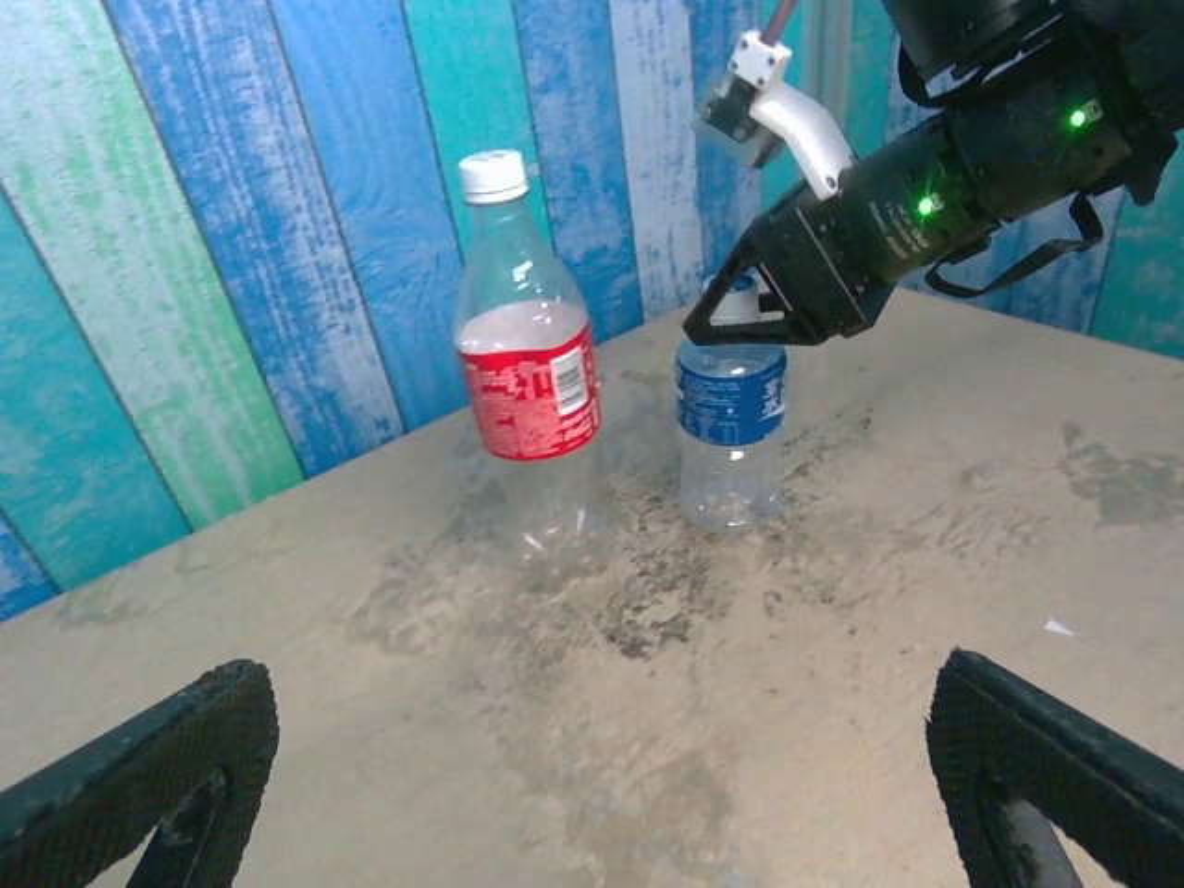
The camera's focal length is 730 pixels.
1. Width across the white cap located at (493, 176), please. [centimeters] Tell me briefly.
The estimated width of the white cap located at (493, 176) is 3.1 cm.
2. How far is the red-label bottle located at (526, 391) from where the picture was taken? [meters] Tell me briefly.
Looking through the camera, the red-label bottle located at (526, 391) is about 0.370 m away.
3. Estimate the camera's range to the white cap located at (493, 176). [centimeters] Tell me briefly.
The camera sees the white cap located at (493, 176) at a depth of 32.8 cm.
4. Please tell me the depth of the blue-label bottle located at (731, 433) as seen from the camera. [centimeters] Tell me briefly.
The blue-label bottle located at (731, 433) is at a depth of 41.4 cm.
